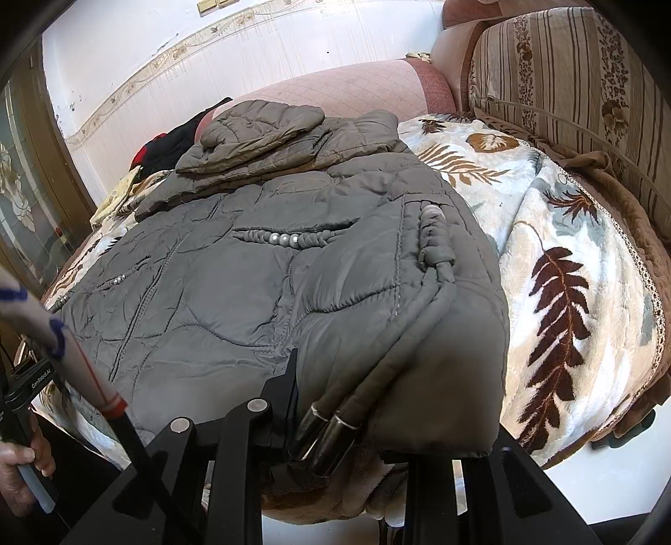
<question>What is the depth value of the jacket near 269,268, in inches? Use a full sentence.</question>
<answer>Looking through the camera, the jacket near 269,268 is about 6.8 inches away.</answer>
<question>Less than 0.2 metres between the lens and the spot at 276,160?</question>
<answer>No.</answer>
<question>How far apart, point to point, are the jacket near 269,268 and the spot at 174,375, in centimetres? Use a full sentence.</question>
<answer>A string stretched from the jacket near 269,268 to the spot at 174,375 would measure 9.4 centimetres.</answer>
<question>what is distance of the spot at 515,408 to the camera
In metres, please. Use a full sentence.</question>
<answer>The estimated depth of the spot at 515,408 from the camera is 0.102 metres.</answer>
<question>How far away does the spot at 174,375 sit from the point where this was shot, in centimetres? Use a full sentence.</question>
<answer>From where the picture was taken, the spot at 174,375 is about 12.3 centimetres away.</answer>
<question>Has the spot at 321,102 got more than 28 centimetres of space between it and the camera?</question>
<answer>Yes.</answer>
